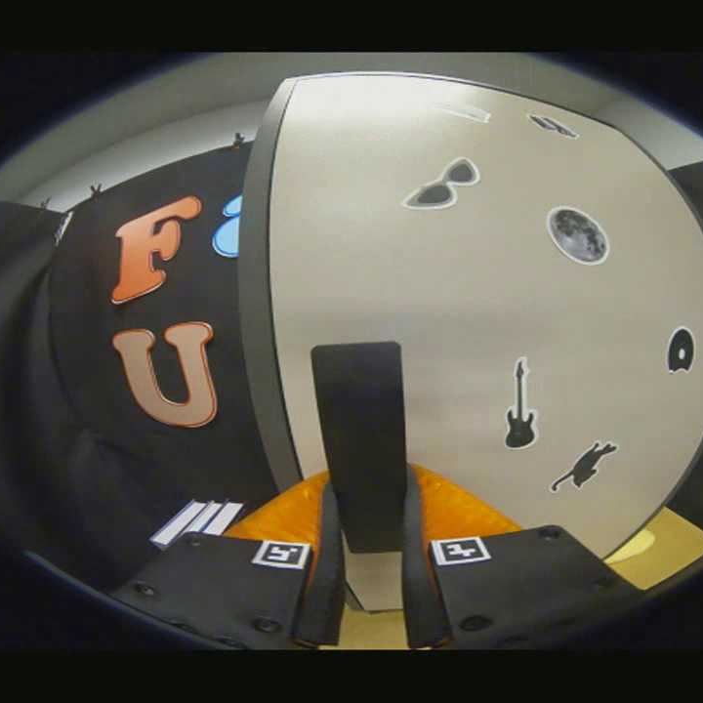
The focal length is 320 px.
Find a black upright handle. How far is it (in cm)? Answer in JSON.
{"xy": [357, 410], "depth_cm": 10.7}
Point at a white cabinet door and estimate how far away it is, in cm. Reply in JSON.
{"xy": [481, 322], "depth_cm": 14.2}
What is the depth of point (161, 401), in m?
0.68
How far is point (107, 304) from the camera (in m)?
0.66
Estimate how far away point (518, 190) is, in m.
0.13
